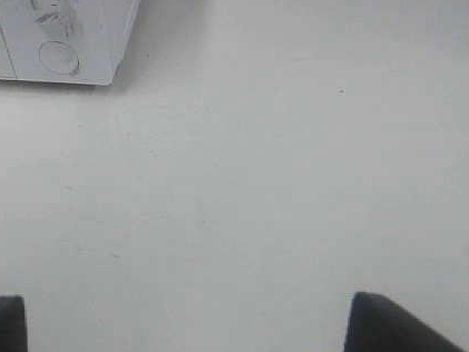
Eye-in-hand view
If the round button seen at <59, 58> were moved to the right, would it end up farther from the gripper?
No
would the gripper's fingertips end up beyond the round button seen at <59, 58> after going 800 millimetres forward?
Yes
